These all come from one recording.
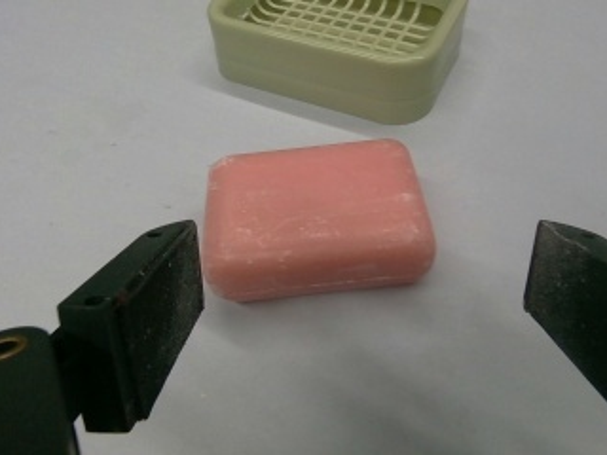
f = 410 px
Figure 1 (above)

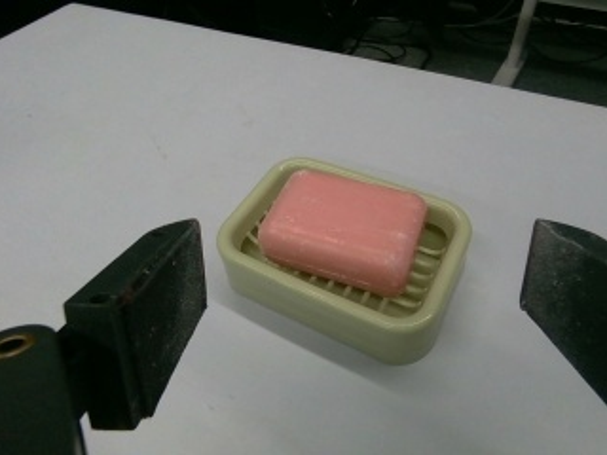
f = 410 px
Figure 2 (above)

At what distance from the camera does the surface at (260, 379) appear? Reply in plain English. The surface at (260, 379) sits 20.4 cm from the camera.
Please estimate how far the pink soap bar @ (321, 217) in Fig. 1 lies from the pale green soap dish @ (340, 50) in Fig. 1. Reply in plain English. The pink soap bar @ (321, 217) in Fig. 1 and the pale green soap dish @ (340, 50) in Fig. 1 sit about 8.9 cm from each other.
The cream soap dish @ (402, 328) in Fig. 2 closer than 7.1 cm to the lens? No
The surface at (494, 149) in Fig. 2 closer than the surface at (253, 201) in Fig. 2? No
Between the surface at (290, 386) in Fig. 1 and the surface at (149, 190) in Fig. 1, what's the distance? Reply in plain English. The straight-line distance between the surface at (290, 386) in Fig. 1 and the surface at (149, 190) in Fig. 1 is 10.9 cm.
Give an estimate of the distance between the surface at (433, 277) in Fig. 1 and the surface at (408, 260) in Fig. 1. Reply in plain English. The actual distance between the surface at (433, 277) in Fig. 1 and the surface at (408, 260) in Fig. 1 is close to 2.5 cm.
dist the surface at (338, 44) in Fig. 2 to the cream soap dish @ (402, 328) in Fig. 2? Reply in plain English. Measured in 3D, the distance from the surface at (338, 44) in Fig. 2 to the cream soap dish @ (402, 328) in Fig. 2 is 184.0 cm.
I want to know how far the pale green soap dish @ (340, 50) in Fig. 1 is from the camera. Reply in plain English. In camera coordinates, the pale green soap dish @ (340, 50) in Fig. 1 has a depth of 18.2 cm.
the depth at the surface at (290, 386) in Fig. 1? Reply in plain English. The depth at the surface at (290, 386) in Fig. 1 is 13.6 cm.
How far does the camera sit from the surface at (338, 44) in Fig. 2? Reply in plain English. From the lens, the surface at (338, 44) in Fig. 2 is about 180.5 cm away.
